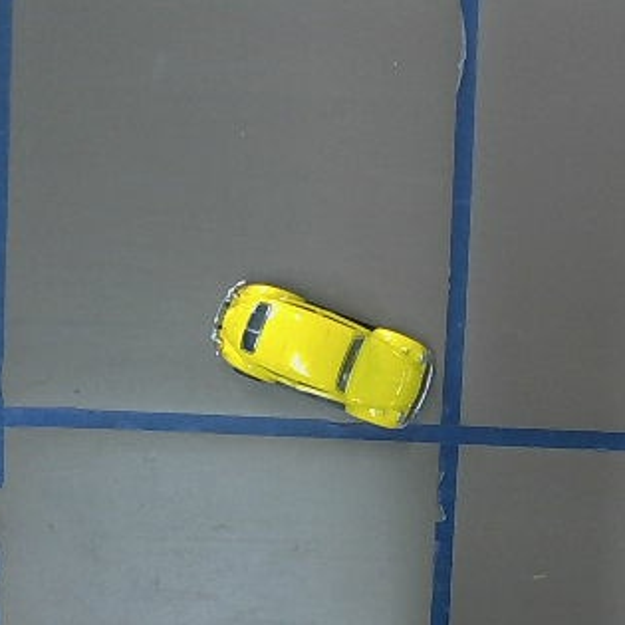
Q: Tell me the width of the car in the real world. Measure in centimeters. Answer in JSON.
A: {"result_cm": 4.0}
Q: What is the depth value of the car? Measure in centimeters. Answer in JSON.
A: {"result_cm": 44.8}
Q: longest dimension the car
Measure in centimeters. Answer in JSON.
A: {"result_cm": 11.5}
